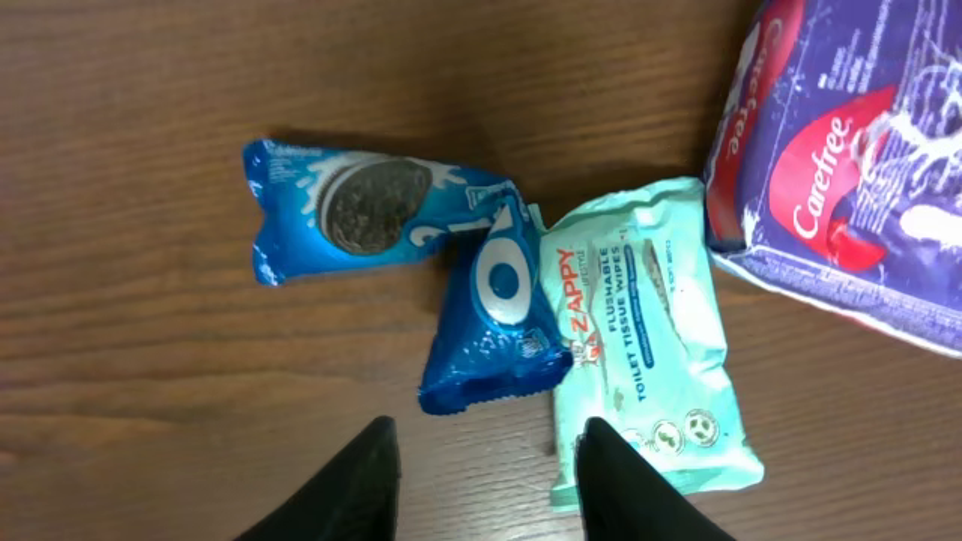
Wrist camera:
[request] Which horizontal direction does the blue snack bag at (366, 209) take toward the mint-green packet in this image, right or left?
[reply] Right
[request] With a forward move of 6 centimeters, do the fingertips end up short of where they'd be level with the blue snack bag at (366, 209)? True or false?
[reply] True
